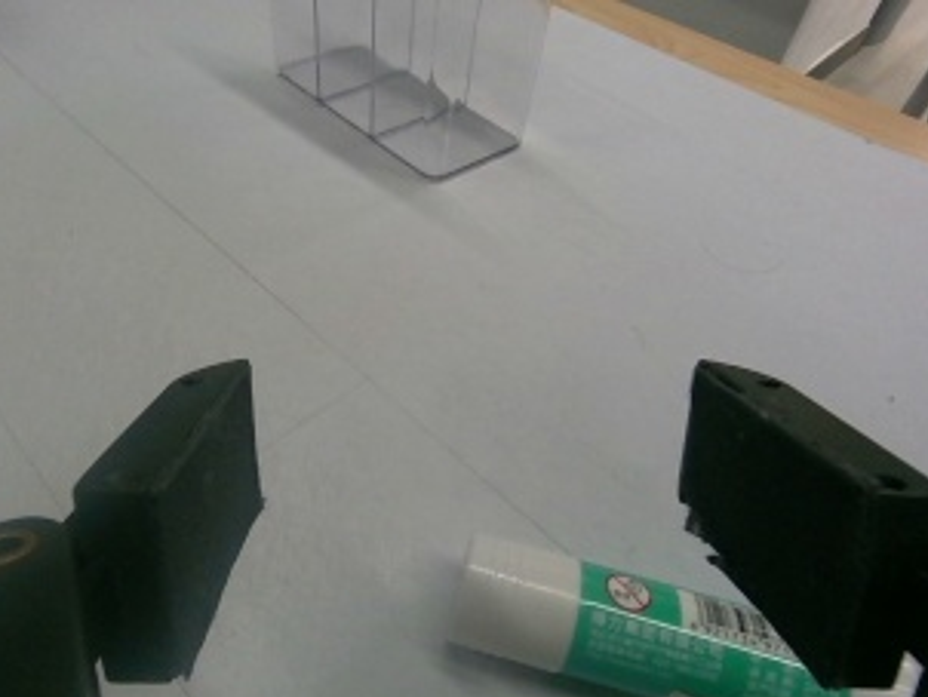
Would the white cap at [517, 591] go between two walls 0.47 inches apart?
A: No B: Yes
A

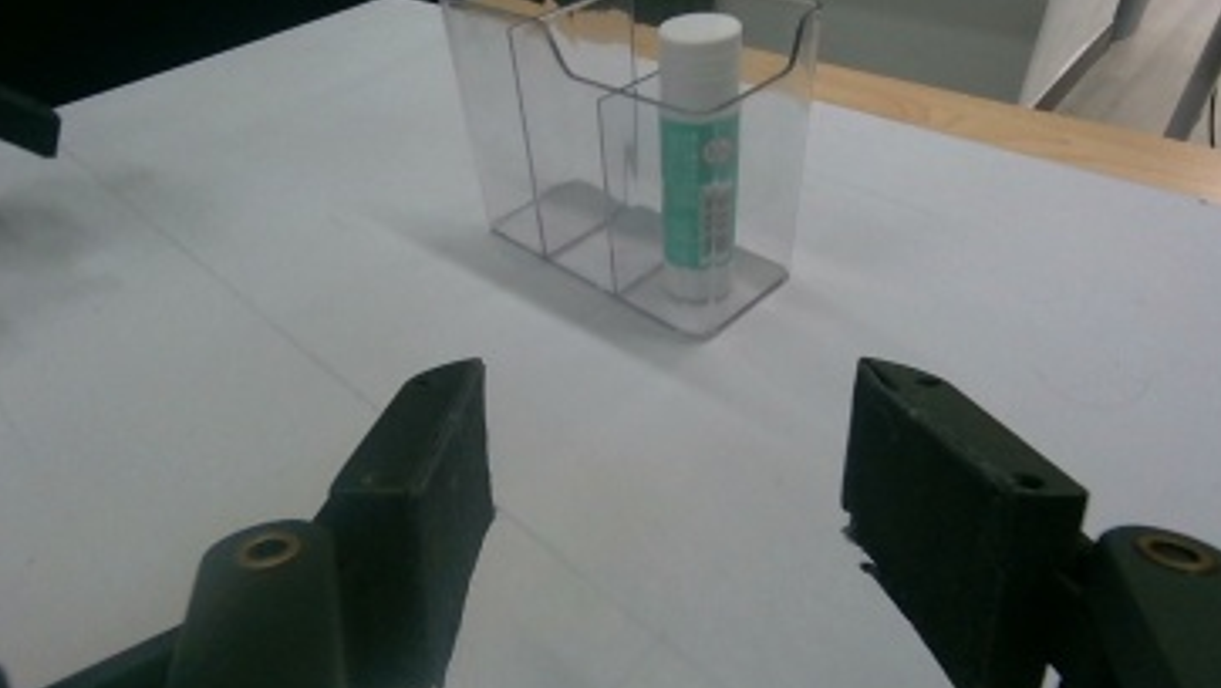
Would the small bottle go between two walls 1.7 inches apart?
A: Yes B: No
A

